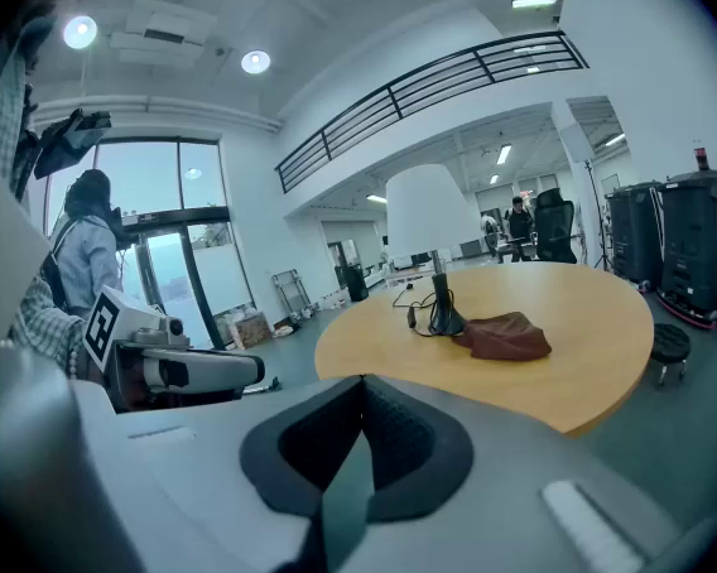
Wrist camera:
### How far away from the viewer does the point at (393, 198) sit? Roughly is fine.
37cm

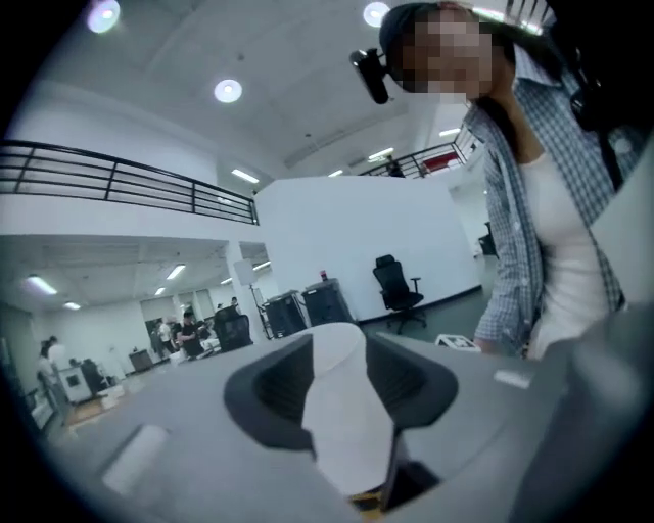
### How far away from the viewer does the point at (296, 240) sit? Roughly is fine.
288cm

